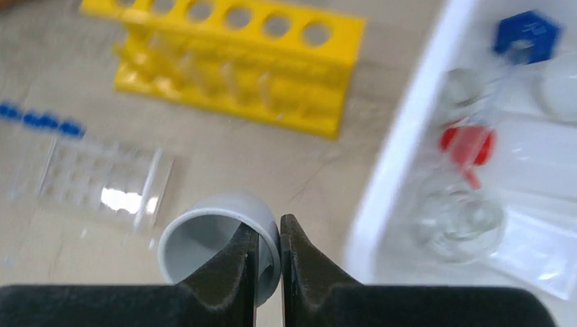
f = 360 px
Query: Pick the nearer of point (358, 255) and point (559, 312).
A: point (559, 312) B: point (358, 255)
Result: B
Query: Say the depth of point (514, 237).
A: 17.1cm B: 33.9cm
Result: B
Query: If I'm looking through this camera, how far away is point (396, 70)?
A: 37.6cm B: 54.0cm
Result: A
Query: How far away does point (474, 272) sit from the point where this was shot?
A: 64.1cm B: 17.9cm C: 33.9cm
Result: C
